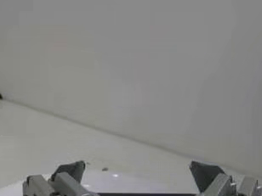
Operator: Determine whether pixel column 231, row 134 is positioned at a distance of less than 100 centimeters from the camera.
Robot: Yes.
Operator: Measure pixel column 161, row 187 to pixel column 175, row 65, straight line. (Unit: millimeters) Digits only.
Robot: 238
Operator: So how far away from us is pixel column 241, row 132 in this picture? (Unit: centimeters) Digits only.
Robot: 53.3
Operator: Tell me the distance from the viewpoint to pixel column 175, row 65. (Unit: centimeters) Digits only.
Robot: 53.8
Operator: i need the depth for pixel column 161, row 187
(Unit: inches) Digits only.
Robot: 16.2
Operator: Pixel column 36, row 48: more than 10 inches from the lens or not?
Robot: Yes.
